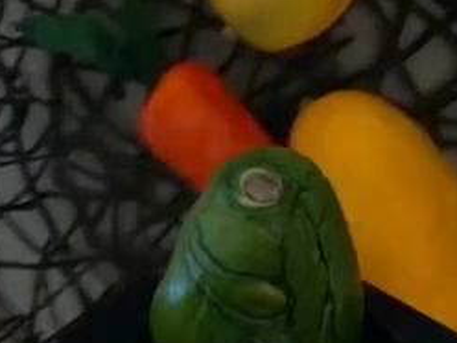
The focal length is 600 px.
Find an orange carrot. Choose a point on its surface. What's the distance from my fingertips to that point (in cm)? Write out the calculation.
Where the fingertips would meet: at (255, 309), depth ~ 11.0 cm
Orange carrot: at (199, 122), depth ~ 23.3 cm
Ahead = object depth - fingertip depth = 23.3 - 11.0 = 12.3 cm
Right of the fingertips ~ -1.0 cm
Down from the fingertips ~ -5.1 cm
Straight-line distance = sqrt(ahead**2 + right**2 + down**2) = sqrt(12.3**2 + (-1.0)**2 + (-5.1)**2) = 13.4 cm
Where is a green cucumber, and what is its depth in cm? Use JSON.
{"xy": [251, 338], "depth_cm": 7.9}
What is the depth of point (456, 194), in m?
0.212
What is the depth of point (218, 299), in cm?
7.8
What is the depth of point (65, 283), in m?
0.310
